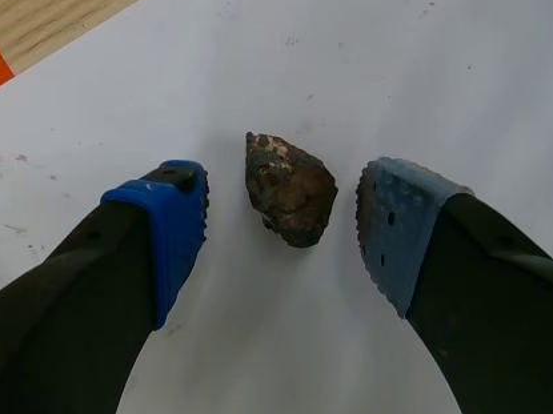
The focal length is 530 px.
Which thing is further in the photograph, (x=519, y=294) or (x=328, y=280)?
(x=328, y=280)

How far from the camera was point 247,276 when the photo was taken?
13.5cm

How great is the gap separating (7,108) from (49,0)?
0.027m

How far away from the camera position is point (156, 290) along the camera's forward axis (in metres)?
0.117

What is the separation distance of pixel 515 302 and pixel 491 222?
17 mm

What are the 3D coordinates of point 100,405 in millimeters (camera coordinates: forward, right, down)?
(96, -33, 37)

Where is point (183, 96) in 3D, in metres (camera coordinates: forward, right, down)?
(0.119, -0.022, -0.026)

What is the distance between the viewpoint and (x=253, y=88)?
0.120m

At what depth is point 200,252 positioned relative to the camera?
13.2 cm

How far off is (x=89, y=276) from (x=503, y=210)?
0.100 metres

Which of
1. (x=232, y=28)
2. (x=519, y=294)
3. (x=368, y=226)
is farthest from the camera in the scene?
(x=368, y=226)

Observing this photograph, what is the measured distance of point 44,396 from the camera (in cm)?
7.5

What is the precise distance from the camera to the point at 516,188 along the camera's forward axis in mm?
132

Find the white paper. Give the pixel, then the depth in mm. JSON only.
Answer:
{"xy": [405, 11], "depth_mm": 117}

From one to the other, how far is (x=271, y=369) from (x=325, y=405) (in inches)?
0.75

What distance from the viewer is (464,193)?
0.356ft

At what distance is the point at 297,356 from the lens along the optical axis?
0.143 metres

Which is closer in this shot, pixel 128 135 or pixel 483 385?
pixel 483 385
